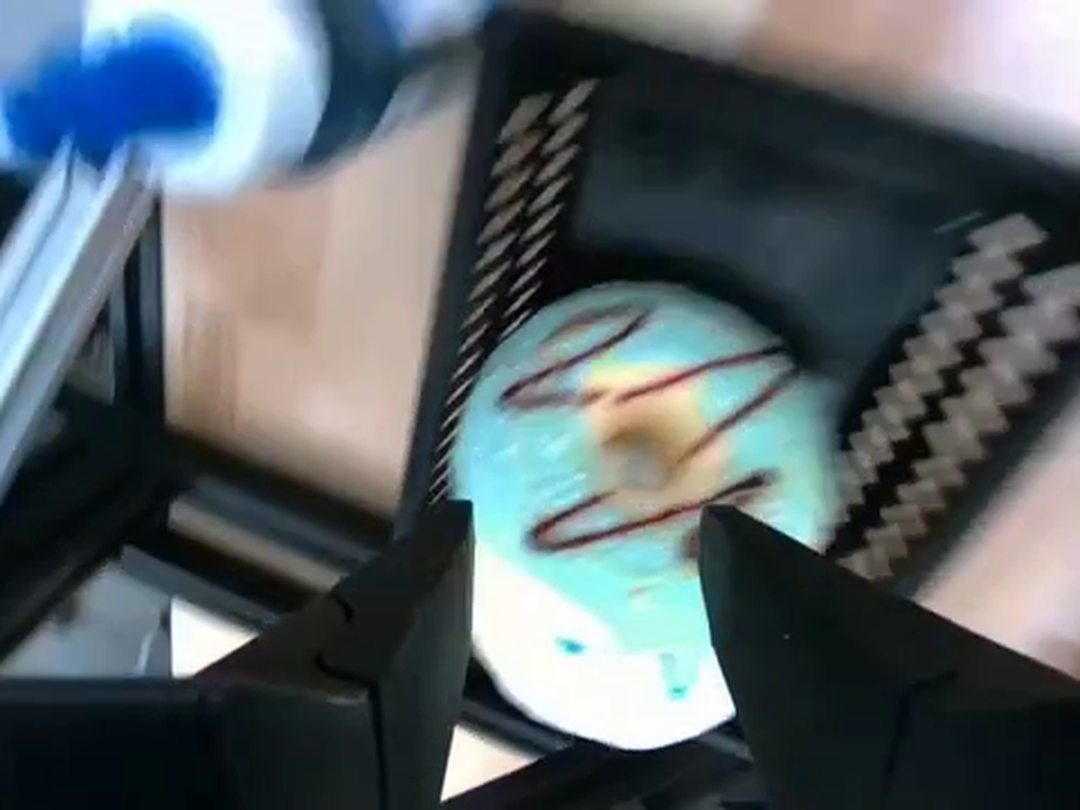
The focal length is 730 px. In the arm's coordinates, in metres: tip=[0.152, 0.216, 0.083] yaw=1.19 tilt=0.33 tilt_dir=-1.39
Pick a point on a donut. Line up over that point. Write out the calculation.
Donut: pixel (646, 415)
Going straight down, the gripper lands at: (642, 380)
Gap right in the picture ≈ 0.002 m
Gap up in the picture ≈ -0.006 m
Picture right, in the arm's axes = (cos(yaw), sin(yaw)) = (cos(1.19), sin(1.19)) = (0.372, 0.928)
Picture up, in the arm's axes = (-sin(yaw), cos(yaw)) = (-0.928, 0.372)
Move = gap right · picture right + gap up · picture up = 0.002 · (0.372, 0.928) + (-0.006) · (-0.928, 0.372) = (0.006, 0.000) m
New position = tip + move = (0.152, 0.216) + (0.006, 0.000) = (0.158, 0.216) m
Distance to move = √(0.006² + 0.000²) = 0.006 m
Lined up already (within 0.02 m)? 0.006 < 0.02, so yes
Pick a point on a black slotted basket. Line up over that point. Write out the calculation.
Black slotted basket: pixel (921, 248)
Going straight down, the gripper lands at: (642, 380)
Gap right in the picture ≈ 0.055 m
Gap up in the picture ≈ 0.020 m
Picture right, in the arm's axes = (cos(yaw), sin(yaw)) = (cos(1.19), sin(1.19)) = (0.372, 0.928)
Picture up, in the arm's axes = (-sin(yaw), cos(yaw)) = (-0.928, 0.372)
Move = gap right · picture right + gap up · picture up = 0.055 · (0.372, 0.928) + 0.020 · (-0.928, 0.372) = (0.002, 0.058) m
New position = tip + move = (0.152, 0.216) + (0.002, 0.058) = (0.154, 0.274) m
Distance to move = √(0.002² + 0.058²) = 0.058 m
Lined up already (within 0.02 m)? 0.058 ≥ 0.02, so no
